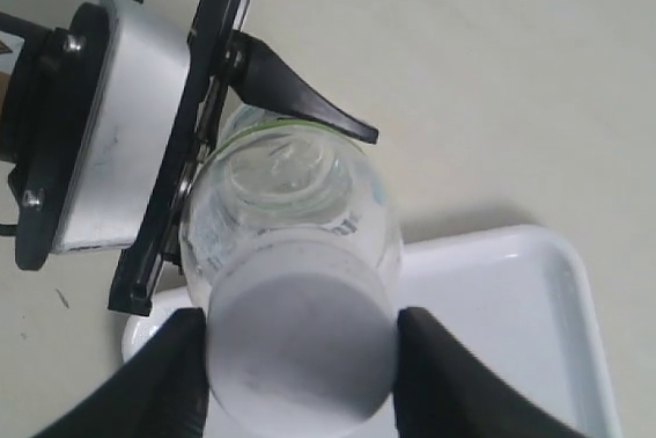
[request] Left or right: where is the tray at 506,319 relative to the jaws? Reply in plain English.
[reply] To reach the tray at 506,319, the hand has to go right.
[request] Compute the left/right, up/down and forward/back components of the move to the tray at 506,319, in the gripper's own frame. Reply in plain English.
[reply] In the end effector's own frame, reaching the tray at 506,319 takes a move of 4.7 inches to the right, 4.2 inches down and 7.0 inches forward.
